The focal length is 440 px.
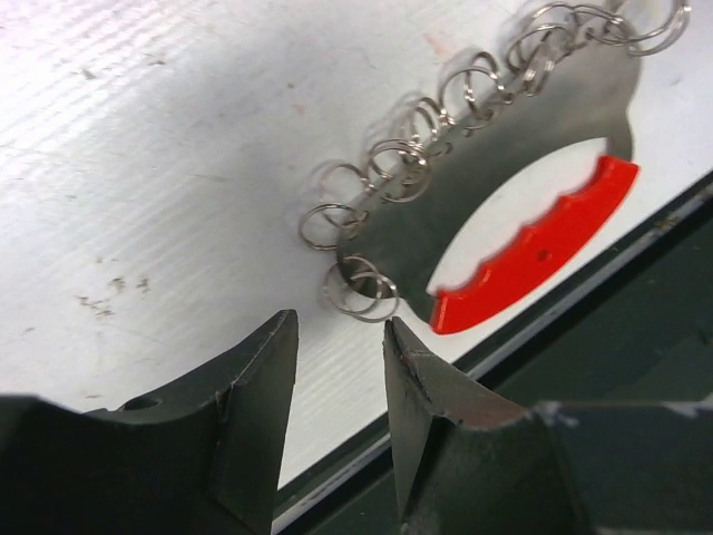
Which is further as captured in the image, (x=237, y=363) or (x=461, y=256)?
(x=461, y=256)

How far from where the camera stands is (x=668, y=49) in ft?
0.61

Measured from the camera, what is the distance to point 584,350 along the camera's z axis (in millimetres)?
239

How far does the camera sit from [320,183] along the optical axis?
156 millimetres

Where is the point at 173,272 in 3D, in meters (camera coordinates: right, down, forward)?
(-0.062, 0.000, 0.151)

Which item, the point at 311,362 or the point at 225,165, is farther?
the point at 311,362

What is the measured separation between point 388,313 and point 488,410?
115 mm

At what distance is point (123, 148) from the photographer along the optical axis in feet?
0.43

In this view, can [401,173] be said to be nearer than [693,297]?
Yes

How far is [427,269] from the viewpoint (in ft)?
0.60

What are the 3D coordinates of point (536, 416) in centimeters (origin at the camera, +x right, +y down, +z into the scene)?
(1.4, 1.1, 3.3)

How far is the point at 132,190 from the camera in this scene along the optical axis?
5.40 inches

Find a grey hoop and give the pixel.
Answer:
(407, 178)

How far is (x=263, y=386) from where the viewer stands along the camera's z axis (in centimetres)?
9.8

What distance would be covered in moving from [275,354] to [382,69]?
0.10 m

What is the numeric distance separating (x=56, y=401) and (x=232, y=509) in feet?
0.37

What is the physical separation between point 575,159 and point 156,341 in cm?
18.7

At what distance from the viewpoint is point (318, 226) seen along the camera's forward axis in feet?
0.53
